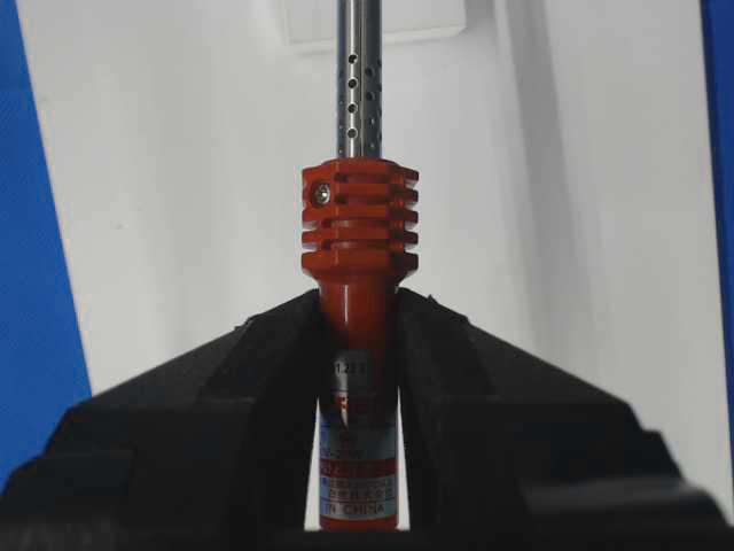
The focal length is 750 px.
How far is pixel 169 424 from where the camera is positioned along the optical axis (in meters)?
0.077

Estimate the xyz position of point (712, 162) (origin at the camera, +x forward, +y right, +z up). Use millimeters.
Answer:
(261, 123, 43)

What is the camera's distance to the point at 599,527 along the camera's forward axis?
64 millimetres

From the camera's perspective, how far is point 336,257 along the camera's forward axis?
145mm

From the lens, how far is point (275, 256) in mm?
250

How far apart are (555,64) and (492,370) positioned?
183 mm

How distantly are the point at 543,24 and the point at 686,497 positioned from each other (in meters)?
0.213

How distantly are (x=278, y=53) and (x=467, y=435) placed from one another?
194 millimetres

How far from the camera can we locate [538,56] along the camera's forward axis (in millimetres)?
250

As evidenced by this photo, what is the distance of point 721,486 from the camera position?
27.2 centimetres

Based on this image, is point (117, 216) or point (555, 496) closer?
point (555, 496)

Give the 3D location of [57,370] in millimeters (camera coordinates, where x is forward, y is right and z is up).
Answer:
(252, -103, -28)

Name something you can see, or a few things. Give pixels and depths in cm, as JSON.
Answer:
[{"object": "orange-red collar", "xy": [358, 219], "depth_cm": 14.8}]

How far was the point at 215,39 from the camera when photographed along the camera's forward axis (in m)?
0.241

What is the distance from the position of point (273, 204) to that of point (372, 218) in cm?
10.6

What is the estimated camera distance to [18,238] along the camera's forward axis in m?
0.247

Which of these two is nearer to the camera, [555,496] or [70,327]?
[555,496]
